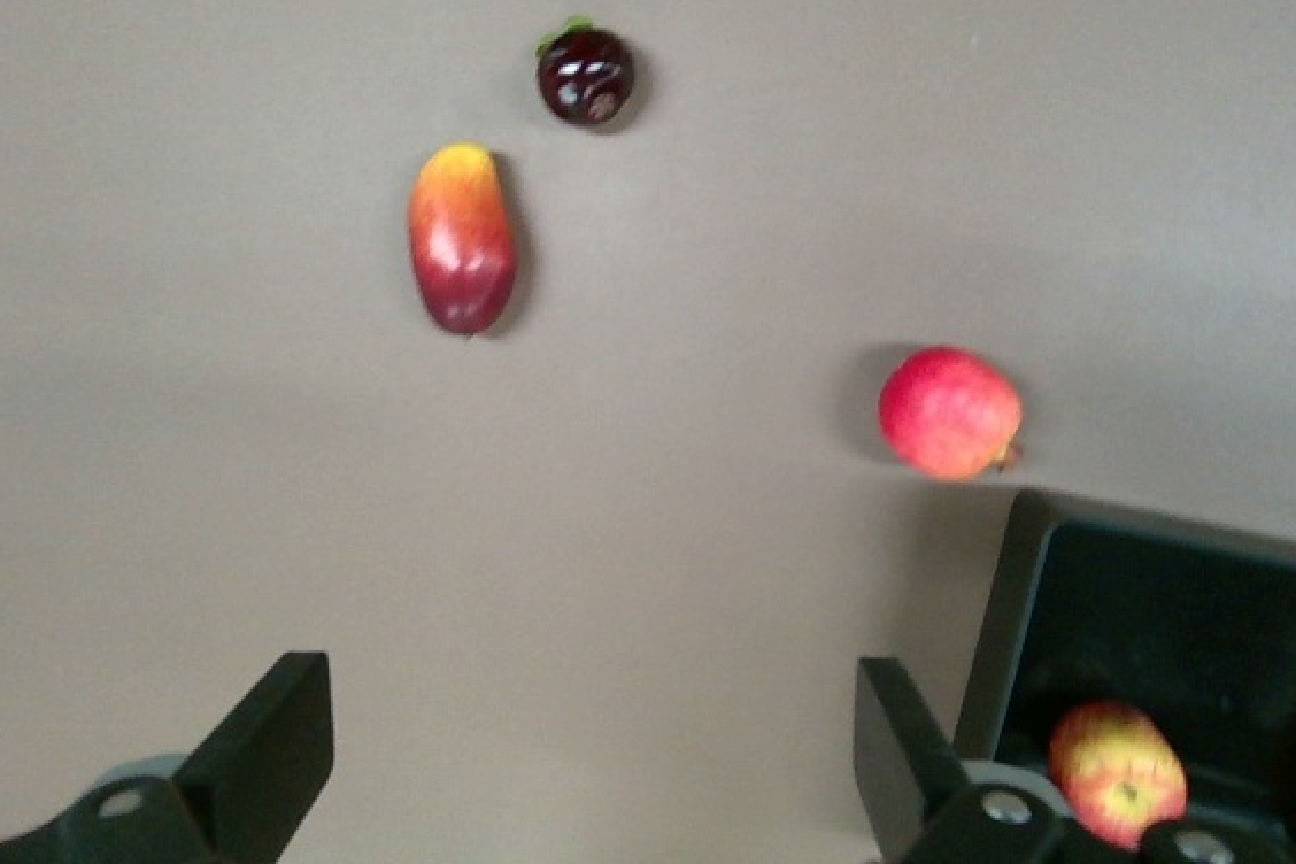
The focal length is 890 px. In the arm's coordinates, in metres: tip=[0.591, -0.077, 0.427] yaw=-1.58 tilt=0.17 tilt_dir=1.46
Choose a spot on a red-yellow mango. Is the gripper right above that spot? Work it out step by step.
Red-yellow mango: pixel (460, 235)
Going straight down, the gripper lands at: (743, 413)
Error right in the picture ≈ -0.169 m
Error up in the picture ≈ 0.117 m
Picture right, in the arm's axes = (cos(yaw), sin(yaw)) = (cos(-1.58), sin(-1.58)) = (-0.009, -1.000)
Picture up, in the arm's axes = (-sin(yaw), cos(yaw)) = (1.000, -0.009)
Move = error right * picture right + error up * picture up = -0.169 * (-0.009, -1.000) + 0.117 * (1.000, -0.009) = (0.119, 0.168) m
Target = tip + move = (0.591, -0.077) + (0.119, 0.168) = (0.710, 0.091) m
Length of the move = sqrt(0.119^2 + 0.168^2) = 0.206 m
Lined up (within 0.02 m)? 0.206 >= 0.02, so no
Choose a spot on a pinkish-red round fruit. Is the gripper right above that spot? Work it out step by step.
Pinkish-red round fruit: pixel (950, 412)
Going straight down, the gripper lands at: (743, 413)
Error right in the picture ≈ 0.119 m
Error up in the picture ≈ 0.009 m
Picture right, in the arm's axes = (cos(yaw), sin(yaw)) = (cos(-1.58), sin(-1.58)) = (-0.009, -1.000)
Picture up, in the arm's axes = (-sin(yaw), cos(yaw)) = (1.000, -0.009)
Move = error right * picture right + error up * picture up = 0.119 * (-0.009, -1.000) + 0.009 * (1.000, -0.009) = (0.008, -0.119) m
Target = tip + move = (0.591, -0.077) + (0.008, -0.119) = (0.599, -0.196) m
Length of the move = sqrt(0.008^2 + (-0.119)^2) = 0.119 m
Lined up (within 0.02 m)? 0.119 >= 0.02, so no
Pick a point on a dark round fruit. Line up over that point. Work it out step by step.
Dark round fruit: pixel (584, 79)
Going straight down, the gripper lands at: (743, 413)
Error right in the picture ≈ -0.089 m
Error up in the picture ≈ 0.207 m
Picture right, in the arm's axes = (cos(yaw), sin(yaw)) = (cos(-1.58), sin(-1.58)) = (-0.009, -1.000)
Picture up, in the arm's axes = (-sin(yaw), cos(yaw)) = (1.000, -0.009)
Move = error right * picture right + error up * picture up = -0.089 * (-0.009, -1.000) + 0.207 * (1.000, -0.009) = (0.208, 0.087) m
Target = tip + move = (0.591, -0.077) + (0.208, 0.087) = (0.799, 0.010) m
Length of the move = sqrt(0.208^2 + 0.087^2) = 0.225 m
Lined up before moving (within 0.02 m)? 0.225 >= 0.02, so no
